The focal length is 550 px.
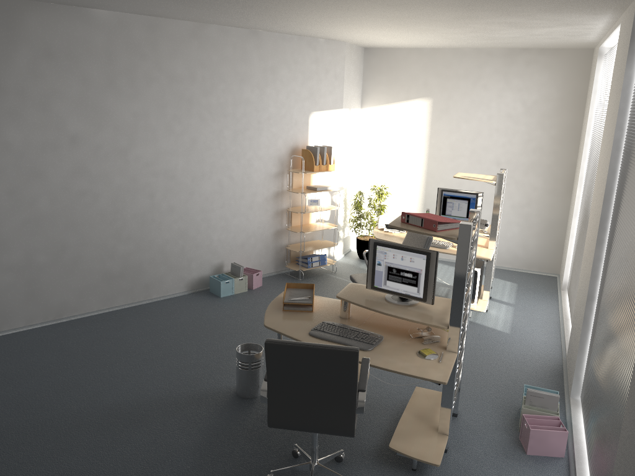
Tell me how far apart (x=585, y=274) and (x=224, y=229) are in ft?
12.9

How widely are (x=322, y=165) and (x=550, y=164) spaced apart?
121 inches

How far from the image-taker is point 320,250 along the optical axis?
770 cm

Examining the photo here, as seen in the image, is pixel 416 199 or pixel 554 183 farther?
pixel 416 199

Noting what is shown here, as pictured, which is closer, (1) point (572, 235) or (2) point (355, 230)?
(1) point (572, 235)

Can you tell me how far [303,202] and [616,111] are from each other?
415 cm

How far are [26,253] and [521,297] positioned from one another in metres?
5.48

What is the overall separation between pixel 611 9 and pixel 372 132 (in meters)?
4.25

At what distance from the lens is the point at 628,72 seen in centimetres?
372

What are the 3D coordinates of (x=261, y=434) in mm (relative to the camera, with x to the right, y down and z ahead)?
(-383, 1358, 3793)

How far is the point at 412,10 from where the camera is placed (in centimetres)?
453

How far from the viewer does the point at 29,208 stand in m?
5.11

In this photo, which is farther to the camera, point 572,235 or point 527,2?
point 572,235

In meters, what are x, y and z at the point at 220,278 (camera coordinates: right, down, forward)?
(-1.15, 0.48, 6.53)

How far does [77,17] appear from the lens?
5.04m

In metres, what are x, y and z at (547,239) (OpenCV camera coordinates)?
(3.16, 0.02, 7.55)

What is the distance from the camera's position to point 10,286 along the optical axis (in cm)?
514

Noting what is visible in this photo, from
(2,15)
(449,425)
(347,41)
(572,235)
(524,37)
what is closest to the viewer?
(449,425)

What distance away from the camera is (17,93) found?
4841mm

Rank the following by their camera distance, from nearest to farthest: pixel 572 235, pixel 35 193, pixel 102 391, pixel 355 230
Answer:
pixel 102 391, pixel 35 193, pixel 572 235, pixel 355 230

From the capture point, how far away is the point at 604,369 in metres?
3.34

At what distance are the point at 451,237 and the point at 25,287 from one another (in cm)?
408

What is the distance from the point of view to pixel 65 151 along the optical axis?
5.21m
